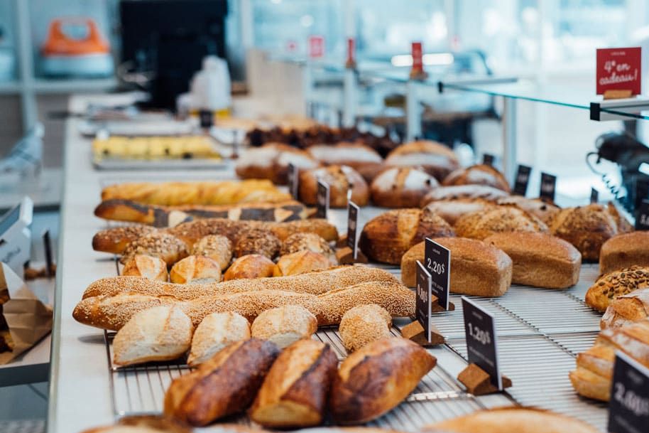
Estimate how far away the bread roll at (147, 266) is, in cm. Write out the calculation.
Opposite edges: (122, 267), (168, 274)
True size ≈ 9.8 cm
Apparent size = √((168 - 122)² + (274 - 267)²) = 47 px
Focal length ≈ 850 px
Distance = focal length × true size / apparent size = 850 × 9.8 / 47 = 177.2 cm
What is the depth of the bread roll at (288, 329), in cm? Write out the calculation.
Opposite edges: (253, 337), (312, 313)
True size ≈ 10.4 cm
Apparent size = √((312 - 253)² + (337 - 313)²) = 64 px
Distance = focal length × true size / apparent size = 850 × 10.4 / 64 = 138.1 cm
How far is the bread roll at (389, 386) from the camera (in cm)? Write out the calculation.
Opposite edges: (331, 420), (435, 358)
True size ≈ 16.8 cm
Apparent size = √((435 - 331)² + (420 - 358)²) = 121 px
Distance = focal length × true size / apparent size = 850 × 16.8 / 121 = 118.0 cm
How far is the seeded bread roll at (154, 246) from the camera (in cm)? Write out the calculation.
Opposite edges: (125, 247), (188, 250)
True size ≈ 14.3 cm
Apparent size = √((188 - 125)² + (250 - 247)²) = 63 px
Distance = focal length × true size / apparent size = 850 × 14.3 / 63 = 192.9 cm
